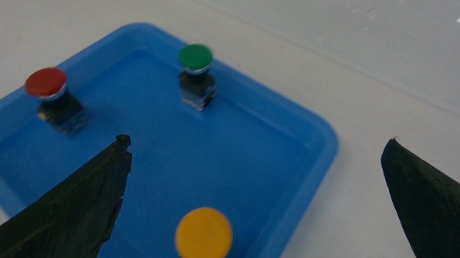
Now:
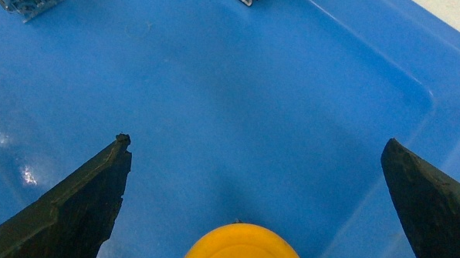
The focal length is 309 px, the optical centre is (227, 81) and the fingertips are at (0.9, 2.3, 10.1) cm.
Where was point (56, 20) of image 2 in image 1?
[87, 134]
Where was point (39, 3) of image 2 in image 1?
[76, 125]
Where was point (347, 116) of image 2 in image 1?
[263, 165]
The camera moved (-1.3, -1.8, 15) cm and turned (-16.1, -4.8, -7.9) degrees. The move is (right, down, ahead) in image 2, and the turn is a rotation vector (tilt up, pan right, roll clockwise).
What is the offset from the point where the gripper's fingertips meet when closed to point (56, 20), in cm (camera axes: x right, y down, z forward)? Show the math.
Match in image 1: (87, 134)
Lens distortion: small
With the camera's turn undone = (87, 134) rotated by (16.1, 4.8, 7.9) degrees = (117, 29)
Disparity in x = 117 - 56 = 61 px
Pixels from centre = 117 - 227 = -110 px
Depth = (focal length * move right - pixels from centre * move ahead) / disparity = (309 * (-1.3) - (-110) * 15) / 61 = (-401.7 - (-1650)) / 61 = 1248.3 / 61 = 20.5 cm
Right of the camera = (x - centre x) * depth / focal length = (56 - 227) * 20.5 / 309 = -11.3 cm
Down from the camera = (y - centre y) * depth / focal length = (20 - 81) * 20.5 / 309 = -4.0 cm
From the fingertips = (right, down, depth) - fingertips = (-11.3, -4.0, 20.5) - (0.9, 2.3, 10.1) = (-12.2, -6.3, 10.4) cm
Between the fingers? no
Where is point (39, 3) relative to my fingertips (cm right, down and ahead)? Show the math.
Match in image 1: (76, 125)
Lens distortion: small
With the camera's turn undone = (76, 125) rotated by (16.1, 4.8, 7.9) degrees = (107, 19)
Disparity in x = 107 - 39 = 68 px
Pixels from centre = 107 - 227 = -120 px
Depth = (focal length * move right - pixels from centre * move ahead) / disparity = (309 * (-1.3) - (-120) * 15) / 68 = (-401.7 - (-1800)) / 68 = 1398.3 / 68 = 20.6 cm
Right of the camera = (x - centre x) * depth / focal length = (39 - 227) * 20.6 / 309 = -12.5 cm
Down from the camera = (y - centre y) * depth / focal length = (3 - 81) * 20.6 / 309 = -5.2 cm
From the fingertips = (right, down, depth) - fingertips = (-12.5, -5.2, 20.6) - (0.9, 2.3, 10.1) = (-13.4, -7.5, 10.5) cm
Between the fingers? no
